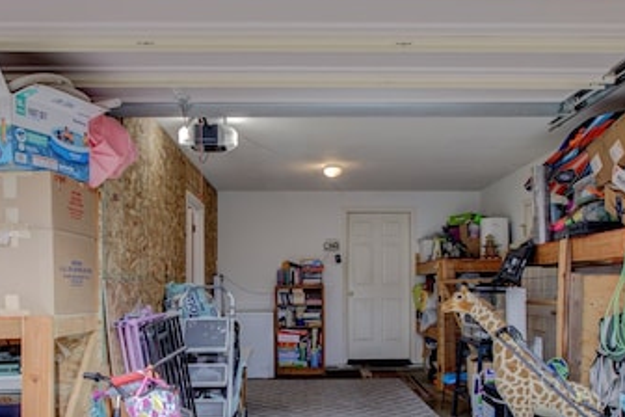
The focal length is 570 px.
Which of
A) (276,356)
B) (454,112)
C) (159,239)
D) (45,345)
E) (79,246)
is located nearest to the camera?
(45,345)

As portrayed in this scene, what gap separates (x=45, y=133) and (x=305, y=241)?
5.74 meters

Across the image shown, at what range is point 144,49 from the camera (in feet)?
8.29

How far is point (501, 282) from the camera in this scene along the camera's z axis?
5.03 m

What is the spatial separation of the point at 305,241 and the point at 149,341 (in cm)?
479

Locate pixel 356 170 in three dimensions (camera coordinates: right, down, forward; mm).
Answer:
(442, -401, 6641)

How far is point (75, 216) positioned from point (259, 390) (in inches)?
166

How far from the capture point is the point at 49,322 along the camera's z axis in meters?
2.35

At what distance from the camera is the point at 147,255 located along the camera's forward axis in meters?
4.25

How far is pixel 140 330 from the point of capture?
11.2 ft

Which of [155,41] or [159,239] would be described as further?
[159,239]

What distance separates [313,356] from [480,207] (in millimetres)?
3044

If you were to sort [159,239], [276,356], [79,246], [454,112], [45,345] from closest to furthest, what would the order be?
[45,345], [79,246], [454,112], [159,239], [276,356]

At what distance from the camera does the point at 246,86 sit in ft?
10.2

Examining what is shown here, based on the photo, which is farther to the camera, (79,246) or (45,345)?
(79,246)

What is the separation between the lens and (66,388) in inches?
120

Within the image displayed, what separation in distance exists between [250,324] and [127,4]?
553 centimetres

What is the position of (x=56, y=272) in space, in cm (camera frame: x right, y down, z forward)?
(-118, 29, 248)

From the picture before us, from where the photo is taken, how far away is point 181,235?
18.3 feet

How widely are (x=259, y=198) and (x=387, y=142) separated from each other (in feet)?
10.5

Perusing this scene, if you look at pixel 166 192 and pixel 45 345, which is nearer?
pixel 45 345

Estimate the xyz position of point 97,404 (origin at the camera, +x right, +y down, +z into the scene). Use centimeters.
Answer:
(-126, 115, 313)

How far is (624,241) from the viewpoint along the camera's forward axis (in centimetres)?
371
